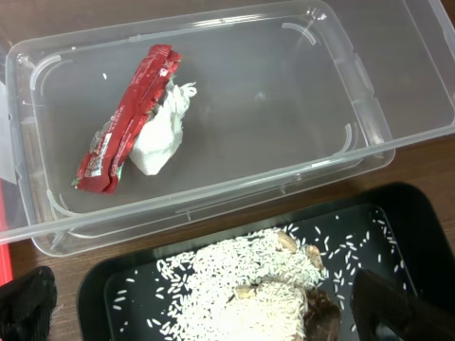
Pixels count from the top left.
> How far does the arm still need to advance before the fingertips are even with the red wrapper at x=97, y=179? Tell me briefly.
Approx. 115 mm.
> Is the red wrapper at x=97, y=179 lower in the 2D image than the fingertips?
No.
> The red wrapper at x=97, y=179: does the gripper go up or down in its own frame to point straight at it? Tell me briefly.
Go down.
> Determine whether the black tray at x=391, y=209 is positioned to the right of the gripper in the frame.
Yes
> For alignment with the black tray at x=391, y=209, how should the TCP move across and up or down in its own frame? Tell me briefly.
Shift 162 mm right and 70 mm down.
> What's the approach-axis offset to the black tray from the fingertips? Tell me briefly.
154 mm along the approach axis.
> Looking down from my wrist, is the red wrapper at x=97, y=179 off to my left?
Yes
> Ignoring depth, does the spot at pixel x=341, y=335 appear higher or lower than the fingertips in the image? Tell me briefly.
The spot at pixel x=341, y=335 is lower in the image.
